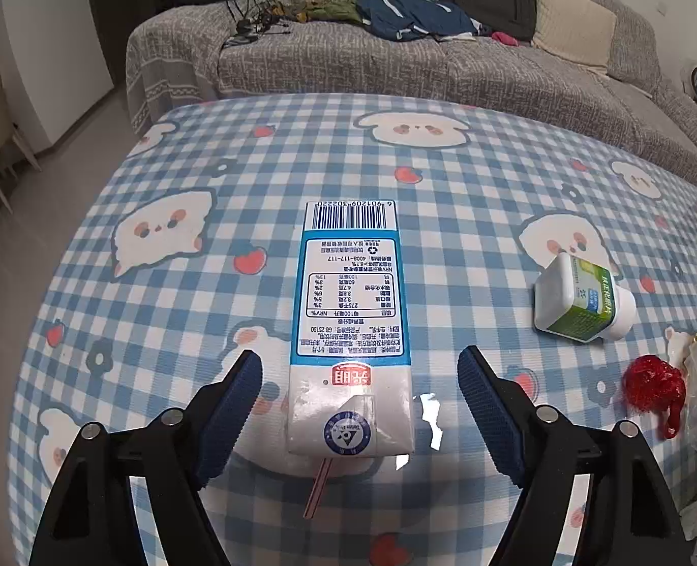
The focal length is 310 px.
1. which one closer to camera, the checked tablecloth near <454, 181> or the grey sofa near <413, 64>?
The checked tablecloth.
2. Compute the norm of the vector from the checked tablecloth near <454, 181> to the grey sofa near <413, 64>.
~58.2 cm.
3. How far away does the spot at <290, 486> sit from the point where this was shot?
~13.3 cm.
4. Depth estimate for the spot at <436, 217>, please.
~22.5 cm.
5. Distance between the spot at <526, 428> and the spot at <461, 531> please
~10.5 cm.
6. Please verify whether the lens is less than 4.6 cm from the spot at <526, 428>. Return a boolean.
False
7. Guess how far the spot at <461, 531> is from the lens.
~11.6 cm.
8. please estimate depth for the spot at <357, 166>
~25.6 cm.
